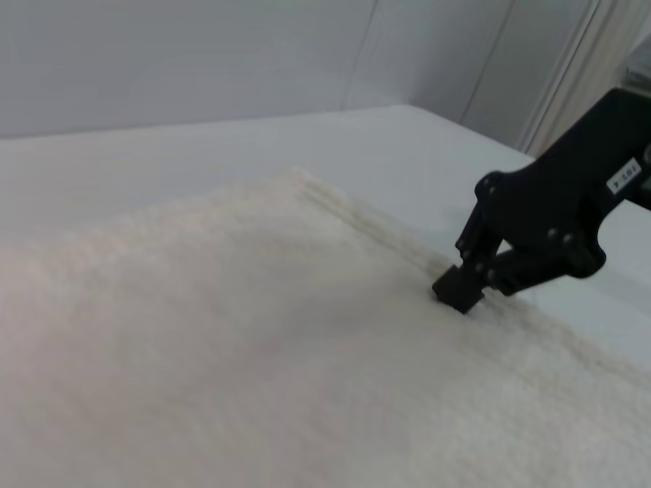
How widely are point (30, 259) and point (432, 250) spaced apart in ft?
0.837

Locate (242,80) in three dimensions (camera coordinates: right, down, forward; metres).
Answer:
(-0.068, -0.148, 0.555)

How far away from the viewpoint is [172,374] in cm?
24.9

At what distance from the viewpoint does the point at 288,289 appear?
333mm

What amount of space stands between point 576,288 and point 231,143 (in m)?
0.291

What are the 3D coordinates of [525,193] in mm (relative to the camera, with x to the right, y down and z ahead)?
(105, -27, 318)

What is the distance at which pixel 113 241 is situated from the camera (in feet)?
1.073

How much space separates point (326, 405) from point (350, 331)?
61 millimetres

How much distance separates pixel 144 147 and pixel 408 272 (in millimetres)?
216

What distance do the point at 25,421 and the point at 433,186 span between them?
0.431 metres

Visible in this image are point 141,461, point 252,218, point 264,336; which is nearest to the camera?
point 141,461

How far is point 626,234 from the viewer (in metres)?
0.599

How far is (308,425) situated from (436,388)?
7.5cm

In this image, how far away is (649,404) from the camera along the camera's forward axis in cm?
33.3

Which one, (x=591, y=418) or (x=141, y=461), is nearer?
(x=141, y=461)

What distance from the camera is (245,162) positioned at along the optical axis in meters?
0.490

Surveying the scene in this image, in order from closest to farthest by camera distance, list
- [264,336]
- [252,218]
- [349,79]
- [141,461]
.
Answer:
[141,461], [264,336], [252,218], [349,79]

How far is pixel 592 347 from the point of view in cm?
37.1

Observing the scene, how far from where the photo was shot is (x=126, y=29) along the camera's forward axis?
433 mm

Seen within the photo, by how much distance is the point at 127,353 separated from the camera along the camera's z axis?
0.831ft

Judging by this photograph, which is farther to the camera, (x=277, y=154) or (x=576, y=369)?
(x=277, y=154)

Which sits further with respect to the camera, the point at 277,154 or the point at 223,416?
the point at 277,154

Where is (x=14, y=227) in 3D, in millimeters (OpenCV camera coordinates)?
(-153, -10, 315)
